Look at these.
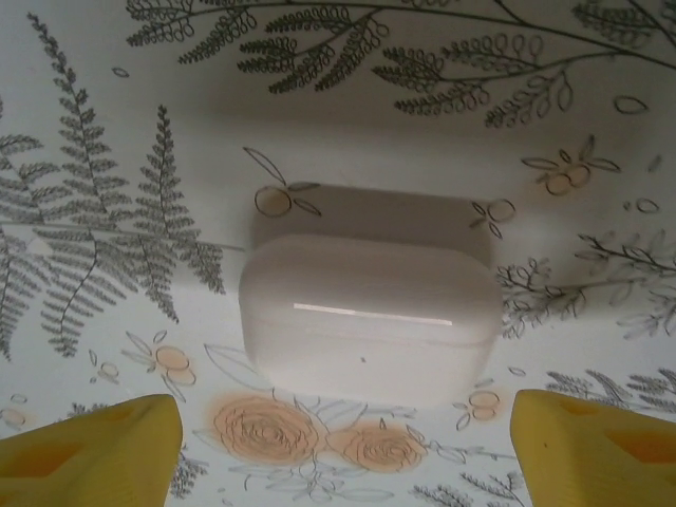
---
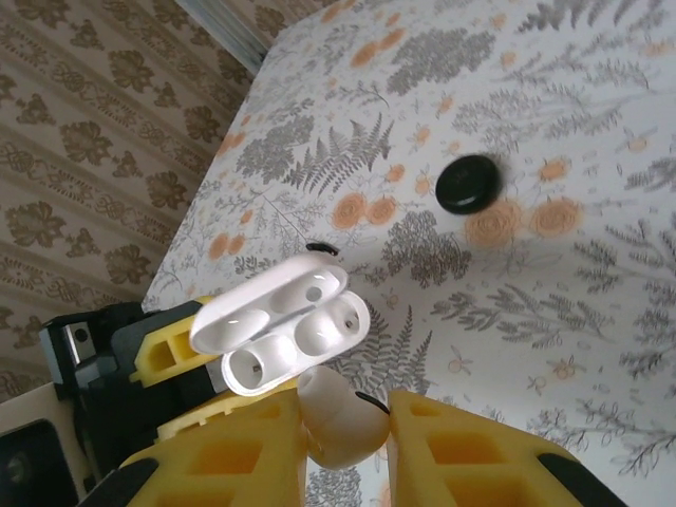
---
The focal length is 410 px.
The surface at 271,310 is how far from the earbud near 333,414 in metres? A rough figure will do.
0.07 m

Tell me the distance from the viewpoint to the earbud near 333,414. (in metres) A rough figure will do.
0.08 m

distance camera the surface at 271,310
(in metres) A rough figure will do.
0.14 m

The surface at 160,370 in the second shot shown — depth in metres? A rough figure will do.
0.16 m

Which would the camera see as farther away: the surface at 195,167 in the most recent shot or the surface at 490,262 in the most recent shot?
The surface at 195,167 in the most recent shot

